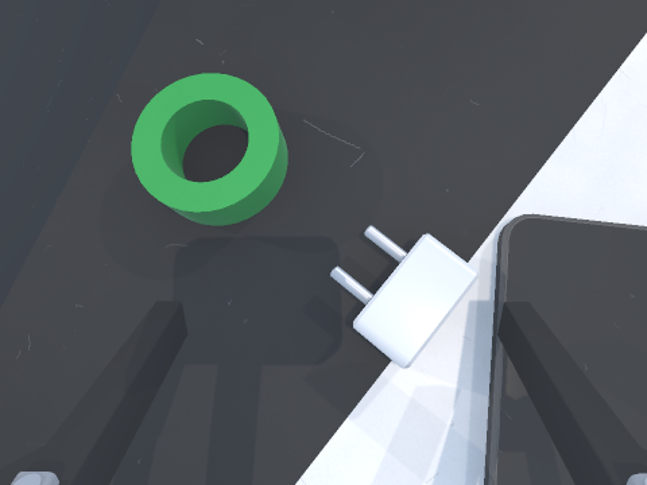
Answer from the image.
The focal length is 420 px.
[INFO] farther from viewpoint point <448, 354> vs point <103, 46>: Point <103, 46>.
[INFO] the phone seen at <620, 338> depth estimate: 136 mm.
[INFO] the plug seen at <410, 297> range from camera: 136 mm.
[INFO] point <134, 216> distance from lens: 170 mm.
